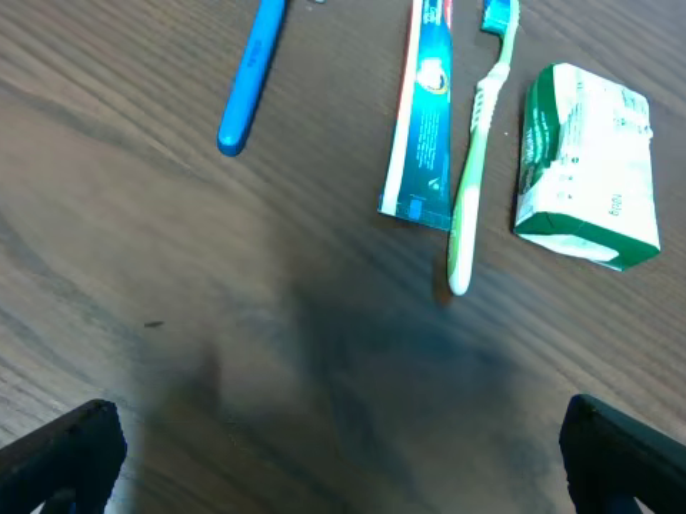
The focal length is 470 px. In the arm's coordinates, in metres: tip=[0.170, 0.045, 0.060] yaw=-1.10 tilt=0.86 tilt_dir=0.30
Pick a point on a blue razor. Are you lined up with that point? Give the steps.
Blue razor: at (253, 77)
Where the gripper would land if lowered vertically: (284, 432)
Offset right in the image ≈ -0.022 m
Offset up in the image ≈ 0.147 m
Image right, in the arm's axes = (cos(yaw), sin(yaw)) = (cos(-1.10), sin(-1.10)) = (0.454, -0.891)
Image up, in the arm's axes = (-sin(yaw), cos(yaw)) = (0.891, 0.454)
Move = offset right * image right + offset up * image up = -0.022 * (0.454, -0.891) + 0.147 * (0.891, 0.454) = (0.121, 0.086) m
Target = tip + move = (0.170, 0.045) + (0.121, 0.086) = (0.291, 0.131) m
Length of the move = sqrt(0.121^2 + 0.086^2) = 0.148 m
Lined up (within 0.02 m)? 0.148 >= 0.02, so no
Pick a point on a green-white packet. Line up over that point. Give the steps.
Green-white packet: at (588, 166)
Where the gripper would land if lowered vertically: (284, 432)
Offset right in the image ≈ 0.117 m
Offset up in the image ≈ 0.104 m
Image right, in the arm's axes = (cos(yaw), sin(yaw)) = (cos(-1.10), sin(-1.10)) = (0.454, -0.891)
Image up, in the arm's axes = (-sin(yaw), cos(yaw)) = (0.891, 0.454)
Move = offset right * image right + offset up * image up = 0.117 * (0.454, -0.891) + 0.104 * (0.891, 0.454) = (0.146, -0.057) m
Target = tip + move = (0.170, 0.045) + (0.146, -0.057) = (0.316, -0.012) m
Length of the move = sqrt(0.146^2 + (-0.057)^2) = 0.157 m
Already lined up (within 0.02 m)? 0.157 >= 0.02, so no
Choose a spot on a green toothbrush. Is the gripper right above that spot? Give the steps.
Green toothbrush: at (478, 143)
Where the gripper would land if lowered vertically: (284, 432)
Offset right in the image ≈ 0.083 m
Offset up in the image ≈ 0.128 m
Image right, in the arm's axes = (cos(yaw), sin(yaw)) = (cos(-1.10), sin(-1.10)) = (0.454, -0.891)
Image up, in the arm's axes = (-sin(yaw), cos(yaw)) = (0.891, 0.454)
Move = offset right * image right + offset up * image up = 0.083 * (0.454, -0.891) + 0.128 * (0.891, 0.454) = (0.152, -0.016) m
Target = tip + move = (0.170, 0.045) + (0.152, -0.016) = (0.322, 0.029) m
Length of the move = sqrt(0.152^2 + (-0.016)^2) = 0.153 m
Lined up (within 0.02 m)? 0.153 >= 0.02, so no
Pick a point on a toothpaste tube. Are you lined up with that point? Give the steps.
Toothpaste tube: at (428, 120)
Where the gripper would land if lowered vertically: (284, 432)
Offset right in the image ≈ 0.056 m
Offset up in the image ≈ 0.133 m
Image right, in the arm's axes = (cos(yaw), sin(yaw)) = (cos(-1.10), sin(-1.10)) = (0.454, -0.891)
Image up, in the arm's axes = (-sin(yaw), cos(yaw)) = (0.891, 0.454)
Move = offset right * image right + offset up * image up = 0.056 * (0.454, -0.891) + 0.133 * (0.891, 0.454) = (0.144, 0.010) m
Target = tip + move = (0.170, 0.045) + (0.144, 0.010) = (0.314, 0.055) m
Length of the move = sqrt(0.144^2 + 0.010^2) = 0.144 m
Lined up (within 0.02 m)? 0.144 >= 0.02, so no
